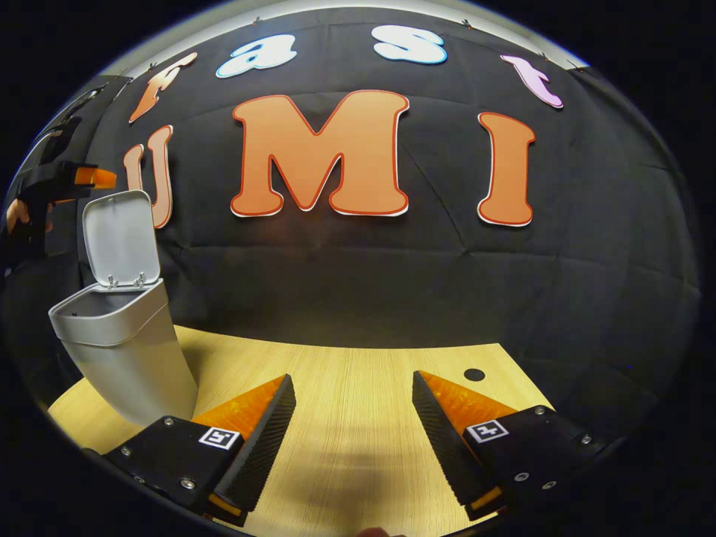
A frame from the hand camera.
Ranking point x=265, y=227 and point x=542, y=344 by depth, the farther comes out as point x=542, y=344.
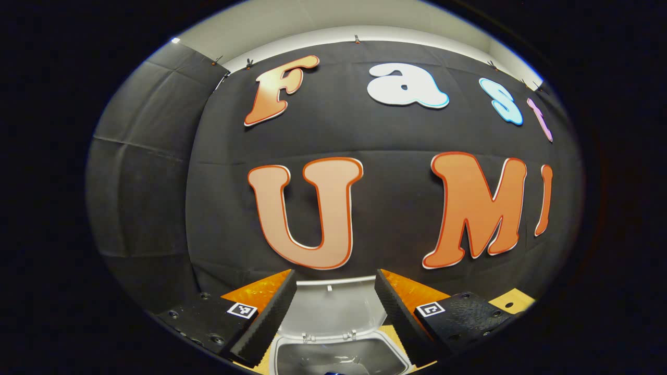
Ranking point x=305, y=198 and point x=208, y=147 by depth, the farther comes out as point x=208, y=147.
